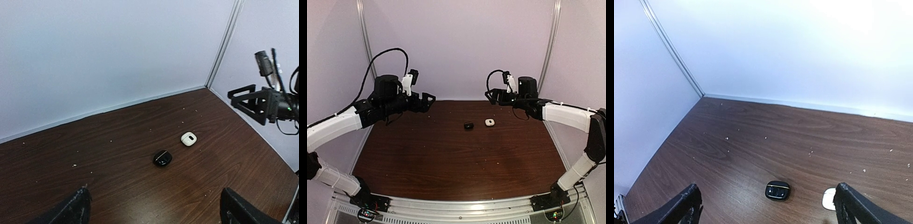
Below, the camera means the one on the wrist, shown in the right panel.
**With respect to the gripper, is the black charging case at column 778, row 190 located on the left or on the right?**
Right

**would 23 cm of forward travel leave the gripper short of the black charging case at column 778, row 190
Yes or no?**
No

